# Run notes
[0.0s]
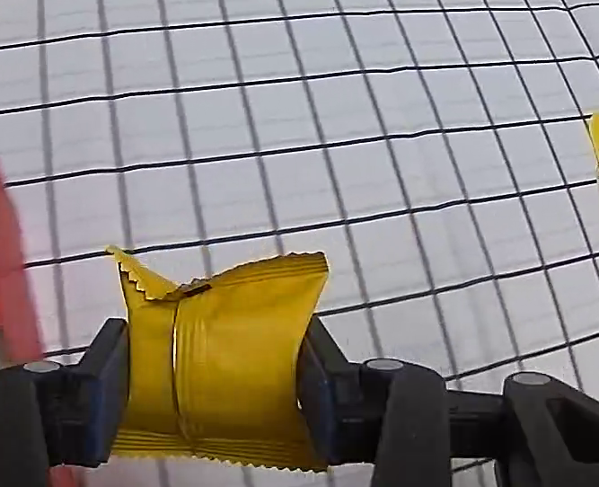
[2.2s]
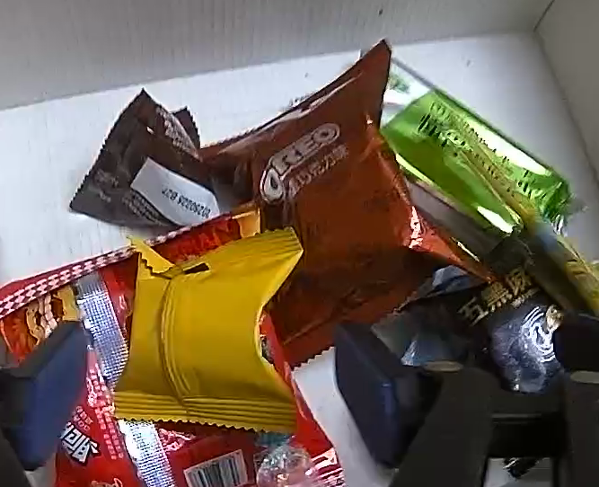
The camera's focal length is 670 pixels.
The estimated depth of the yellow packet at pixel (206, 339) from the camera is 17.3 centimeters.
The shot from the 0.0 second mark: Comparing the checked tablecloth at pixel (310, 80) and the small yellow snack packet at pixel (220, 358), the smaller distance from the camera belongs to the small yellow snack packet.
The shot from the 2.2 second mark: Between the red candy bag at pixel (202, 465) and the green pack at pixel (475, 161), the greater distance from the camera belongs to the green pack.
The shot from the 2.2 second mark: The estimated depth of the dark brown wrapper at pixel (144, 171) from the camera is 23.7 centimeters.
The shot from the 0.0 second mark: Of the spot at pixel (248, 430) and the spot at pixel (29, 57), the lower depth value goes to the spot at pixel (248, 430).
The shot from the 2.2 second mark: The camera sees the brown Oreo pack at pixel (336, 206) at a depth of 21.5 centimeters.
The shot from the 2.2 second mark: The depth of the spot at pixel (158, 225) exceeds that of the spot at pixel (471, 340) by 3.6 centimeters.
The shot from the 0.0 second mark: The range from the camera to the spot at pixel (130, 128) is 36.1 centimeters.
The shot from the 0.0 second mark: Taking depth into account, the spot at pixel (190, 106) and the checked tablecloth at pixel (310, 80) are 7.5 centimeters apart.
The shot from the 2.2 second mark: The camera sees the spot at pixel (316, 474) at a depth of 21.3 centimeters.
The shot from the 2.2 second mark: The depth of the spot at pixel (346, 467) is 24.2 centimeters.
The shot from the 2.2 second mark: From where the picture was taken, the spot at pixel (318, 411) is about 24.9 centimeters away.
